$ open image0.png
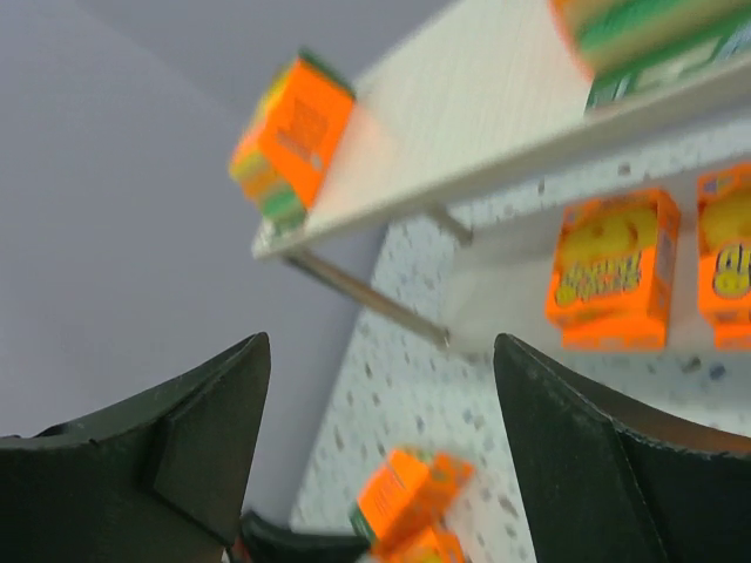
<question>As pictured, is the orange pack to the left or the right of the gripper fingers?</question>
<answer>right</answer>
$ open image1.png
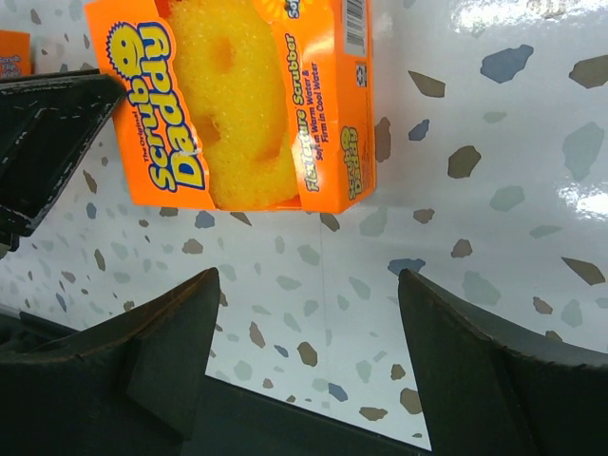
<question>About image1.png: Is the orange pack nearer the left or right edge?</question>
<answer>left</answer>
